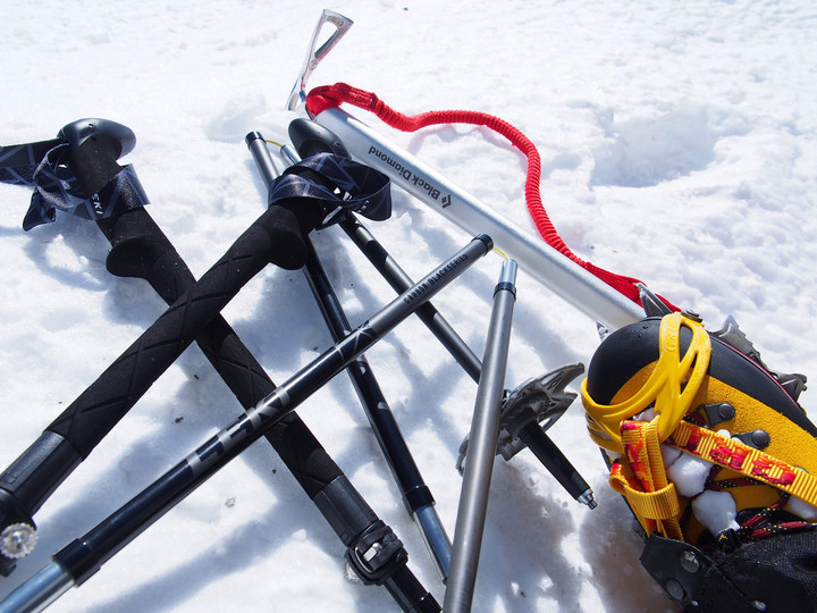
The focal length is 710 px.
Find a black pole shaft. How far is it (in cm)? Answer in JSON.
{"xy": [369, 387], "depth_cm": 49.4}
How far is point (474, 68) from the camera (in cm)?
89.9
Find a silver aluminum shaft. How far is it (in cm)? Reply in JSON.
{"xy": [483, 221], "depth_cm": 62.7}
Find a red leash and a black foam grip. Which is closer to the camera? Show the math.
Red leash: pixel (494, 124), depth ≈ 77.5 cm
Black foam grip: pixel (215, 341), depth ≈ 49.3 cm
Compare the depths: 49.3 < 77.5
Closer: black foam grip
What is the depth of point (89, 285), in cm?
55.8
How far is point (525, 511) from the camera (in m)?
0.48
